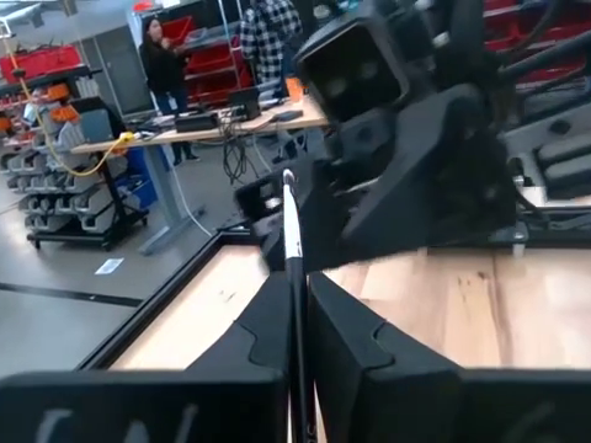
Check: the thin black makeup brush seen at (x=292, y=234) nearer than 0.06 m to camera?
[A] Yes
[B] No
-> [B]
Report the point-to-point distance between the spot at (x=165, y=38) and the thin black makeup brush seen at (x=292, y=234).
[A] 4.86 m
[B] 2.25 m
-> [A]
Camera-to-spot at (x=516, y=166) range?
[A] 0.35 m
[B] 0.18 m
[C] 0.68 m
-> [B]
